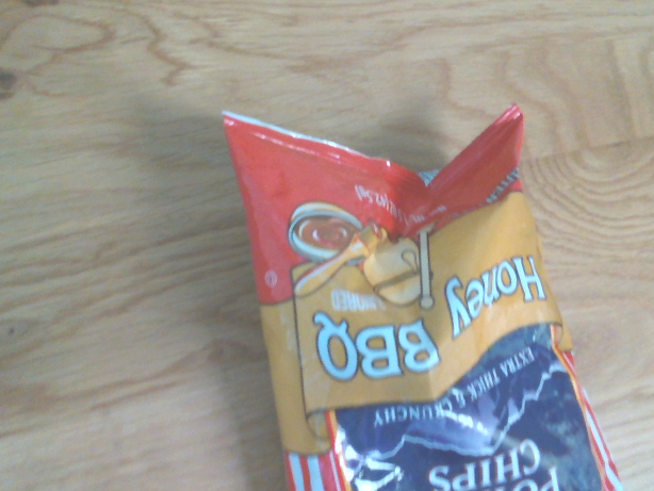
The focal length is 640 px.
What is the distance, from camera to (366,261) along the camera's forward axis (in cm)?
20.7

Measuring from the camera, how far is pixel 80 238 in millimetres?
224

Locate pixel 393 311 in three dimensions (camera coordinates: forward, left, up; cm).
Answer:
(20.1, -2.1, -2.1)

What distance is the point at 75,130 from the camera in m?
0.231

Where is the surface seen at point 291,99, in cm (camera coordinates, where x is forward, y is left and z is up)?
(26.0, 1.4, 5.9)

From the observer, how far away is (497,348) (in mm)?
201

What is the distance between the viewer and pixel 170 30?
0.249 meters

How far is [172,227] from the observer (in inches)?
9.19

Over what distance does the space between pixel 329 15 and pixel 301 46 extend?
0.068 ft

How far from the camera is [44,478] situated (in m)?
0.205

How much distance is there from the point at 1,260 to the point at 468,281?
151mm

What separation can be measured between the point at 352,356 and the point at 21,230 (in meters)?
0.118

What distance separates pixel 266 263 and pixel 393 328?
0.044 metres

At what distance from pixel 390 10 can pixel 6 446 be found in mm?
225

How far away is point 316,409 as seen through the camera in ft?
0.639

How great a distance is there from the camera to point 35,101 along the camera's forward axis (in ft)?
0.751

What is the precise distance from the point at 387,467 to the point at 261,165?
0.325ft

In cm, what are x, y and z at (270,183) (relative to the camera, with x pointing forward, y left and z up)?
(20.4, 1.8, 2.0)
